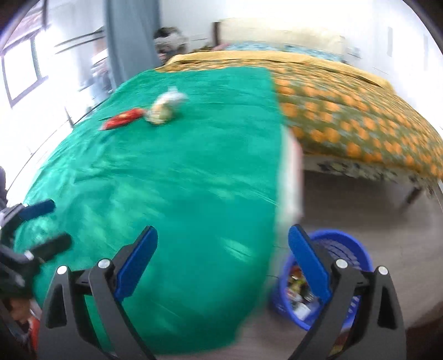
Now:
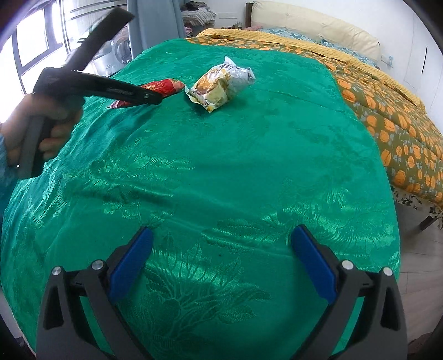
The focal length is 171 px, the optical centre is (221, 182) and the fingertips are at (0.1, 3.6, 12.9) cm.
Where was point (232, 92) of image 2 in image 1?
[173, 110]
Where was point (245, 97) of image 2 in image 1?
[185, 111]
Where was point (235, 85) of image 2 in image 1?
[175, 105]
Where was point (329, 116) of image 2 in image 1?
[251, 111]
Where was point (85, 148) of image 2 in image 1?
[84, 156]
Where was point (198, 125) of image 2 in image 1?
[152, 134]
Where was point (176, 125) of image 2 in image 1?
[139, 136]
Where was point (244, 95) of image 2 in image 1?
[184, 110]
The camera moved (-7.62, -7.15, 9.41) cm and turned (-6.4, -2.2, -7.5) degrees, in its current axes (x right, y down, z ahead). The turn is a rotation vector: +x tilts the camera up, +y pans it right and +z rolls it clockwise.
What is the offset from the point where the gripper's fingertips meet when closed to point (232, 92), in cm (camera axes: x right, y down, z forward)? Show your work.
Same point in image 1: (173, 110)
Lens distortion: too large to triangulate
Estimated depth ≈ 19.6 cm
Right of the camera ≈ 1.4 cm
Down from the camera ≈ -11.6 cm
Offset = (right, down, depth) - fingertips = (1.4, -11.6, 19.6) - (0.1, 3.6, 12.9) = (1.3, -15.2, 6.7) cm
Is that point where the fingertips would close? no
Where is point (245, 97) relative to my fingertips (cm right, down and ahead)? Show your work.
Same point in image 1: (185, 111)
Lens distortion: too large to triangulate
Estimated depth ≈ 22.7 cm
Right of the camera ≈ 3.5 cm
Down from the camera ≈ -12.6 cm
Offset = (right, down, depth) - fingertips = (3.5, -12.6, 22.7) - (0.1, 3.6, 12.9) = (3.4, -16.2, 9.8) cm
Is that point where the fingertips would close? no
